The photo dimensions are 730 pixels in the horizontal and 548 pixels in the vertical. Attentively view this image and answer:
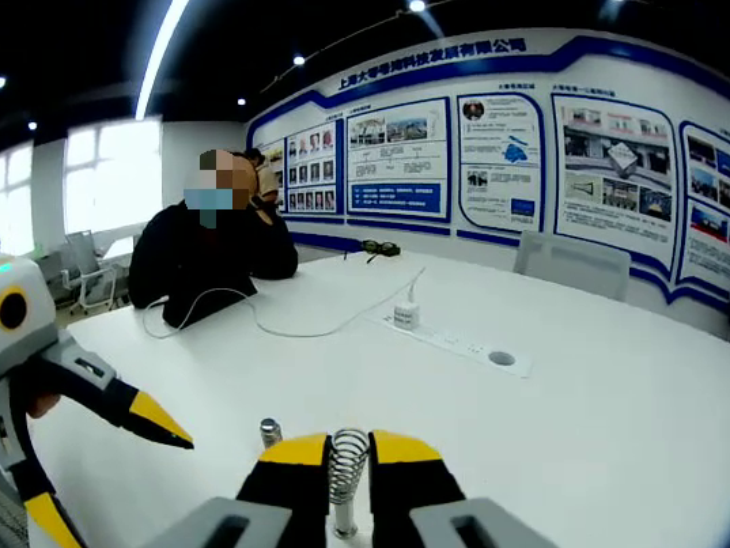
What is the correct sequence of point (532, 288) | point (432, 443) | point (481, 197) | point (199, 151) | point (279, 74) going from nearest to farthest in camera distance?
point (432, 443) < point (532, 288) < point (481, 197) < point (279, 74) < point (199, 151)

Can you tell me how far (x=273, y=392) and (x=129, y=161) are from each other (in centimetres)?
480.5

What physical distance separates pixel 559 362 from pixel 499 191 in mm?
1864

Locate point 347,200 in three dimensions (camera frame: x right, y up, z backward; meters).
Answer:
(-0.184, 0.792, -3.006)

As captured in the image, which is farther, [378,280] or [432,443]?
[378,280]

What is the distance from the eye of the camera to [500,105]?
1694mm

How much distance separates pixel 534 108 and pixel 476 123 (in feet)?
1.630

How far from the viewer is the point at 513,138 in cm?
171.1

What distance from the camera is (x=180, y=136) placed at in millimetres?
3517

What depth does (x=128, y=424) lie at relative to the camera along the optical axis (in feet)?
0.384

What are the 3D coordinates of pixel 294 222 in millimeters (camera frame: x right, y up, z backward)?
(-955, 715, -3778)

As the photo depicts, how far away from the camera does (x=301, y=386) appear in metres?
0.307

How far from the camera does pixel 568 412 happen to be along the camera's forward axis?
0.240 m

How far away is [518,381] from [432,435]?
0.155m

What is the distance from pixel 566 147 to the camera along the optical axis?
145.5 centimetres

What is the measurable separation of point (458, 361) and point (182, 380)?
0.371 m

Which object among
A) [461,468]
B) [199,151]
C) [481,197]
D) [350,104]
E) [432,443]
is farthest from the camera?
[199,151]

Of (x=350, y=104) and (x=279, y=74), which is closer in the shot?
(x=350, y=104)

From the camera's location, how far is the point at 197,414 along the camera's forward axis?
24.0cm

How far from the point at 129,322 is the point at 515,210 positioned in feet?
7.196

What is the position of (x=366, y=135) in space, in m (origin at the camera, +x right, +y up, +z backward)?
(0.026, 1.393, -2.631)

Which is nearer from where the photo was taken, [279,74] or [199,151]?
[279,74]

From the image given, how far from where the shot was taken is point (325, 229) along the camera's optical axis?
3354 mm
